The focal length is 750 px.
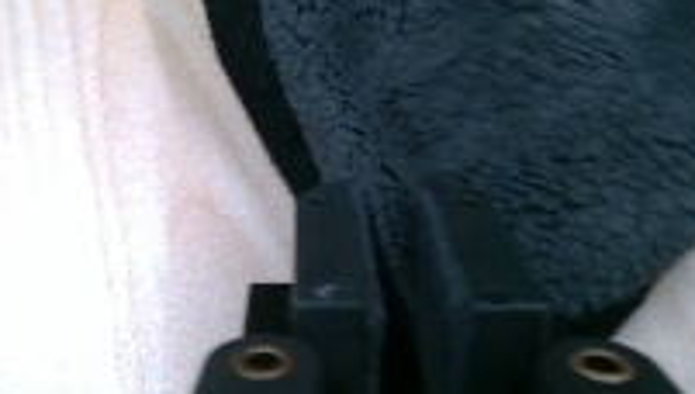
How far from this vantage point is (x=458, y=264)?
77 mm

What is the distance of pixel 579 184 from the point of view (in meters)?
0.100

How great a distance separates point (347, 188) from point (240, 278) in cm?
3.1

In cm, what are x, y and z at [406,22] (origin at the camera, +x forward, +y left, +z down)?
(11.6, -0.9, -2.7)

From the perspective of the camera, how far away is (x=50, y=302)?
109mm

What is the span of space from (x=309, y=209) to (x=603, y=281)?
3.9 centimetres

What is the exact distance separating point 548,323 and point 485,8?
6.2cm

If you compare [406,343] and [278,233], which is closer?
[406,343]

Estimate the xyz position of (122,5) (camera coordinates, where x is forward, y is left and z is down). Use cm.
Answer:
(13.1, 4.0, -3.4)

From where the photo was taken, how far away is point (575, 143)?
0.335 ft

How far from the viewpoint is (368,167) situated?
102mm

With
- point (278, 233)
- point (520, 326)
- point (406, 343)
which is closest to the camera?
point (520, 326)

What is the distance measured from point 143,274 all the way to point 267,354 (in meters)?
0.049

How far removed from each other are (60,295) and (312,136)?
45 mm

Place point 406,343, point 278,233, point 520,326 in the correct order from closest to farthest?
point 520,326 → point 406,343 → point 278,233

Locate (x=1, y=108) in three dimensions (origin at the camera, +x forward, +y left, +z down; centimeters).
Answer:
(12.2, 5.7, -1.5)

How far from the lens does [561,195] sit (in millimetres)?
100

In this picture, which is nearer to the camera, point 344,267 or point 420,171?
point 344,267

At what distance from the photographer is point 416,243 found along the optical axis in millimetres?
90

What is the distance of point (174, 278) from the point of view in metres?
0.112

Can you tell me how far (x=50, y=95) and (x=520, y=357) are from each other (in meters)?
0.090

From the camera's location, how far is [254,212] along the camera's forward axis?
0.372 ft
